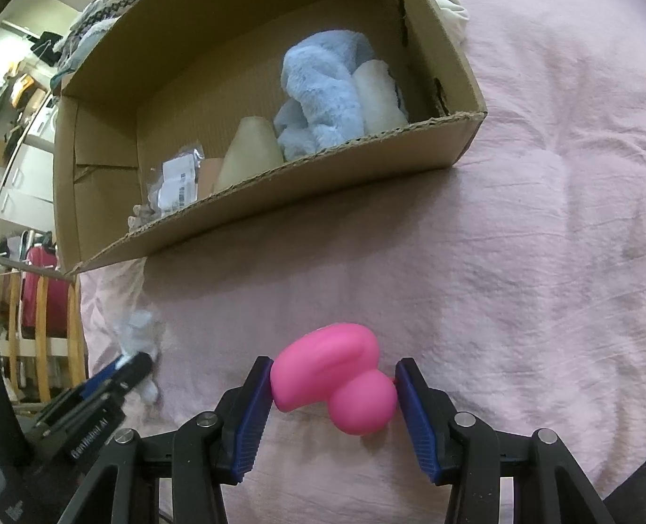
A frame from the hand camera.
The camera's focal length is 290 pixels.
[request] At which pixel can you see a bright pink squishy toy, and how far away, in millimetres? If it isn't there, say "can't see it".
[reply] column 335, row 380, 97 millimeters
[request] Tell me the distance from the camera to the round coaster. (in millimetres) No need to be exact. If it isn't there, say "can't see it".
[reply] can't see it
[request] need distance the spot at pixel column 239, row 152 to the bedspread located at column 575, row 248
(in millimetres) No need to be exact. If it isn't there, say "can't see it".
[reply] 181
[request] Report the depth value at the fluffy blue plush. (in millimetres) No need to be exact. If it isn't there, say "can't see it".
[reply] 120
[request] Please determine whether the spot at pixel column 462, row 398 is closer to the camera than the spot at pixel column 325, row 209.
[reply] yes
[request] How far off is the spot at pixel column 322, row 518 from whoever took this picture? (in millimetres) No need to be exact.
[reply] 103
